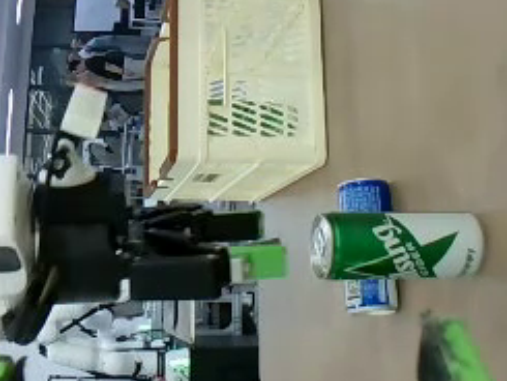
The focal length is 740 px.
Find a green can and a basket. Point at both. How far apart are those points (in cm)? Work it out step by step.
Green can: pixel (352, 245), depth ≈ 55.6 cm
Basket: pixel (234, 77), depth ≈ 94.9 cm
Offset in the image plane ≈ 18.4 cm
Depth offset = 94.9 - 55.6 = 39.3 cm
Distance = √(offset in the image plane² + depth offset²) = √(18.4² + 39.3²) = 43.4 cm
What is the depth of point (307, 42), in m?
0.987
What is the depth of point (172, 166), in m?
0.959
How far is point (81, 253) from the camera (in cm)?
49.9
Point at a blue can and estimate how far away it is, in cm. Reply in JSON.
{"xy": [371, 297], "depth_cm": 74.2}
